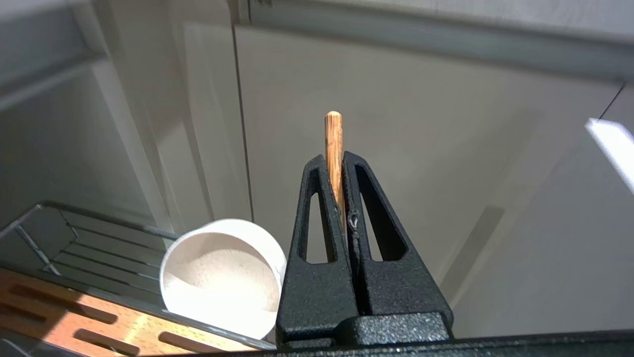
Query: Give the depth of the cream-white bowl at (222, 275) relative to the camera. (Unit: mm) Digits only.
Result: 352
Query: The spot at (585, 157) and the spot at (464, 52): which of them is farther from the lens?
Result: spot at (464, 52)
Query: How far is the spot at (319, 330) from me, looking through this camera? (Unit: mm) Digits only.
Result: 68
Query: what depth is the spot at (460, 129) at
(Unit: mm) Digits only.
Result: 297
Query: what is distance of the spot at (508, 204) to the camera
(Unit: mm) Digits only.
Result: 327
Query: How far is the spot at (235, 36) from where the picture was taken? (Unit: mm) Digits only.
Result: 312
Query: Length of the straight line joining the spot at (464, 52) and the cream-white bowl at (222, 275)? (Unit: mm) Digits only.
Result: 320
